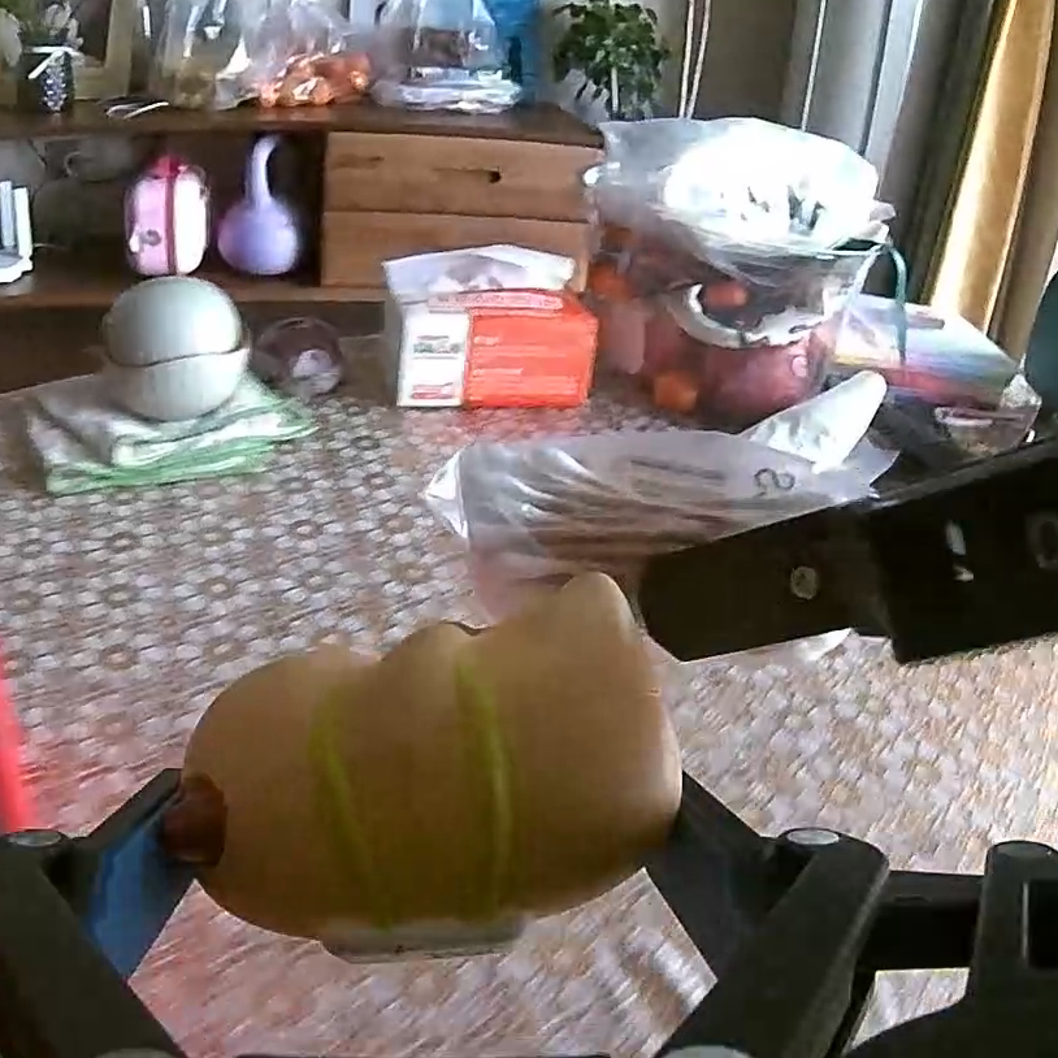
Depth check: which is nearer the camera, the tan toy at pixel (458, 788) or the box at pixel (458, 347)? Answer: The tan toy.
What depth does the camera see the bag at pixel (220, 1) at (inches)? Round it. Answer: 59 inches.
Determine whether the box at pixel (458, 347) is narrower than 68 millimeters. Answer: Nope.
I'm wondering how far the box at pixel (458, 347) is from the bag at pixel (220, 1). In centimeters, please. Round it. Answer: 127 centimeters.
